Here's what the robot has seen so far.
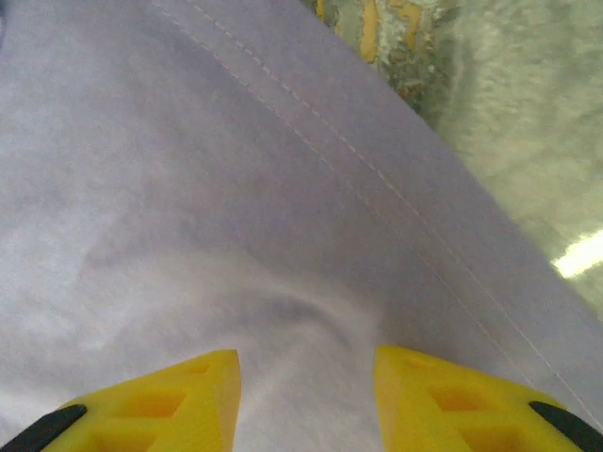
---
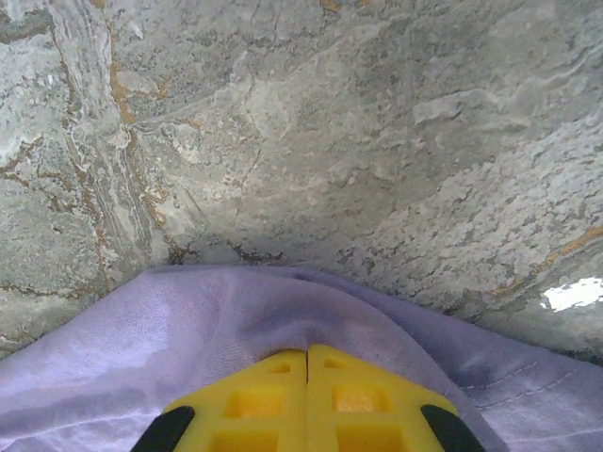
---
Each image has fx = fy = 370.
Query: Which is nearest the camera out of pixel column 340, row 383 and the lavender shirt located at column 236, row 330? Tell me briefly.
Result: Pixel column 340, row 383.
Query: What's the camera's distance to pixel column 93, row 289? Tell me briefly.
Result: About 0.151 m from the camera.
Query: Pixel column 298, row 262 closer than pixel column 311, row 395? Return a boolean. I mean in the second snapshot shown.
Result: False
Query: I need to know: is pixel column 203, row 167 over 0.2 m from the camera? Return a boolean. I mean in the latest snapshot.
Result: False
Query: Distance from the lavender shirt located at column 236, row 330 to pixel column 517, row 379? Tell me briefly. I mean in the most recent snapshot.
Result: Straight line: 0.085 m.
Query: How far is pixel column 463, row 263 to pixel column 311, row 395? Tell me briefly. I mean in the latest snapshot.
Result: Roughly 0.062 m.
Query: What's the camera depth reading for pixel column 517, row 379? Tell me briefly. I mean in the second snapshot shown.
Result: 0.108 m.
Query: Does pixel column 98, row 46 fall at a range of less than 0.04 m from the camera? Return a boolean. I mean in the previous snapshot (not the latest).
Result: False
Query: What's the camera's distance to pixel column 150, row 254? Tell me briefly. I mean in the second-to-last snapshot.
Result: I'd say 0.110 m.
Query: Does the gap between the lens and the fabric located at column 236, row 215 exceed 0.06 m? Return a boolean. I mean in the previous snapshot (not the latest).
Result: True
